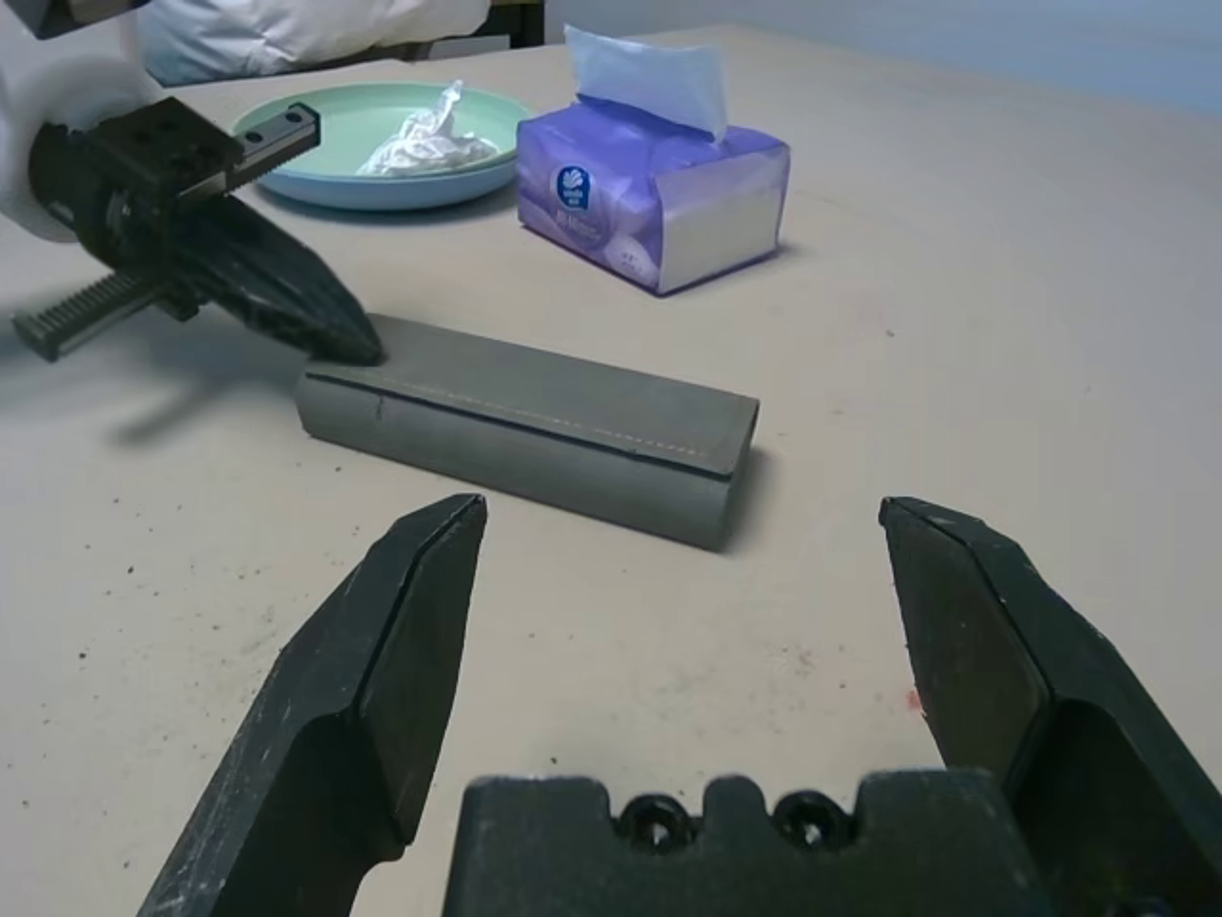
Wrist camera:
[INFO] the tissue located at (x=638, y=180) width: 14.5 cm.
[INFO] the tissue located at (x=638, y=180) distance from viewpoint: 35.6 cm.
